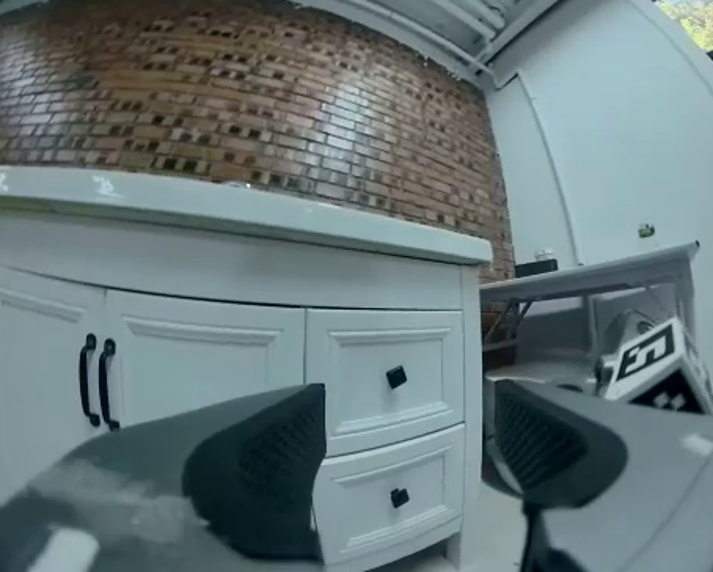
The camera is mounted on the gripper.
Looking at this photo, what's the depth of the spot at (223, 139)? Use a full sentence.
Seen from the camera, the spot at (223, 139) lies at a depth of 75.3 cm.
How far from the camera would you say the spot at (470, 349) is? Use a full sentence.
The spot at (470, 349) sits 42.3 cm from the camera.
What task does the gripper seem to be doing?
It seems to be approaching a white cabinet, perhaps to open one of its drawers.
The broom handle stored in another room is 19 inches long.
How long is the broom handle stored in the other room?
The broom handle is 19 inches long.
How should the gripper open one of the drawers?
Grip its knob and pull straight out gently.
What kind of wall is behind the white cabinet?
Behind the cabinet is a brown brick wall.
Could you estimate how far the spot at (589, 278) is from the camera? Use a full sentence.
The distance between the lens and the spot at (589, 278) is 43.0 cm.
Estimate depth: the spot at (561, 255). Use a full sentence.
Measured from the camera, the spot at (561, 255) is 89.2 cm away.
